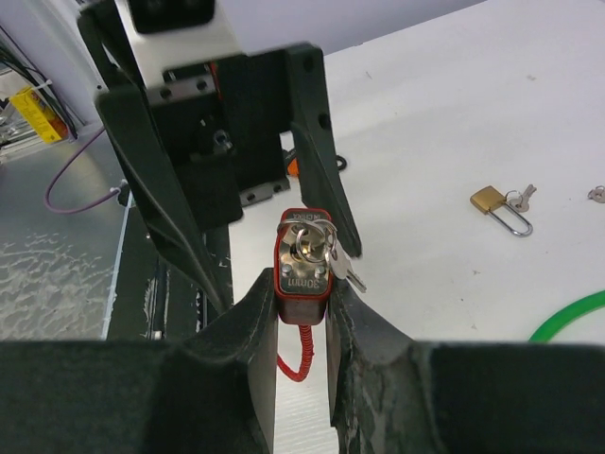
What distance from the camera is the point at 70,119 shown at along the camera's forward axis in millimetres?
800

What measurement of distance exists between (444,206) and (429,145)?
116 mm

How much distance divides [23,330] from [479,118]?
69.5cm

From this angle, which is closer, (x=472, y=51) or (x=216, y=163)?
(x=216, y=163)

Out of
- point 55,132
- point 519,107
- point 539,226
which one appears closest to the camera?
point 539,226

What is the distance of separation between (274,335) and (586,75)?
0.65m

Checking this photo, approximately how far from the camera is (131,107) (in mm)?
178

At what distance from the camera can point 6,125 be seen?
0.94 m

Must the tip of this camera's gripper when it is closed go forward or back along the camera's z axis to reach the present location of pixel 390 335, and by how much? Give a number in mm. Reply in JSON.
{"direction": "back", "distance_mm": 75}

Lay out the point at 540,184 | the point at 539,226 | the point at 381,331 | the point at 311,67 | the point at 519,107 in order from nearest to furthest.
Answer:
1. the point at 381,331
2. the point at 311,67
3. the point at 539,226
4. the point at 540,184
5. the point at 519,107

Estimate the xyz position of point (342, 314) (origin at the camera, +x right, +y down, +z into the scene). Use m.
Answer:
(0.010, 0.021, 0.096)

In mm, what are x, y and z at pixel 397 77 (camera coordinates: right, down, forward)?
(160, -269, 642)

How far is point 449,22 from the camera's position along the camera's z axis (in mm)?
715

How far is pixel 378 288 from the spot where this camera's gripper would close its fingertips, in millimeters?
267

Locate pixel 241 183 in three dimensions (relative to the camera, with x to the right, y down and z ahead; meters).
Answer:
(-0.043, -0.032, 0.247)

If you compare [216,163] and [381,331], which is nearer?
[381,331]

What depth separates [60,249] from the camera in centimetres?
57.7

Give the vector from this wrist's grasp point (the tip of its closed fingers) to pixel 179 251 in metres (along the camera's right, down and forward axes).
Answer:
(-0.072, -0.007, 0.061)

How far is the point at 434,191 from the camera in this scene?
465 millimetres

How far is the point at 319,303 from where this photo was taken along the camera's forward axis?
0.10m

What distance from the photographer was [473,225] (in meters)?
0.42

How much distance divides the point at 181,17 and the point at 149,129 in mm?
61

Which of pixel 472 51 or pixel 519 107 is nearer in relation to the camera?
pixel 519 107

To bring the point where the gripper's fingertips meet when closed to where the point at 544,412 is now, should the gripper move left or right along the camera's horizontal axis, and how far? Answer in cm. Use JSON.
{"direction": "right", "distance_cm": 2.1}

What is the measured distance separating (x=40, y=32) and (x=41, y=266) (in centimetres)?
45.7

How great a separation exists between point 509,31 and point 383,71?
229 mm

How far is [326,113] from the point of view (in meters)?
0.22
